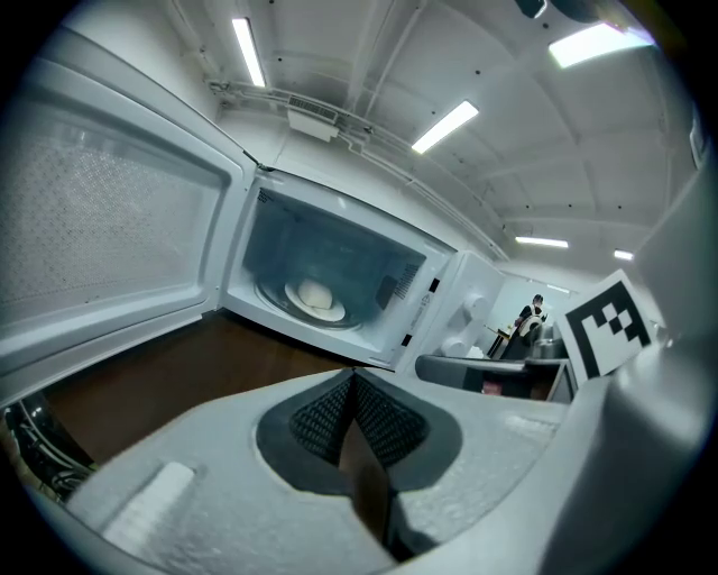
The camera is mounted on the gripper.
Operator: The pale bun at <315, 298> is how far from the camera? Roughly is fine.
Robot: 0.3 m.
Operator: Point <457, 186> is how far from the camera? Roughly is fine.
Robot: 3.1 m.
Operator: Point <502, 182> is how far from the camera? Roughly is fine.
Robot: 2.6 m.
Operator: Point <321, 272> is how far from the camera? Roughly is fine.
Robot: 0.5 m.
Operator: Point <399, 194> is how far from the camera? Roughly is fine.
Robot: 3.3 m.
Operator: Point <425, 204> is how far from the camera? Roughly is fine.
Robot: 3.4 m.
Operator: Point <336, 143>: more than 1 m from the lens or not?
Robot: Yep.
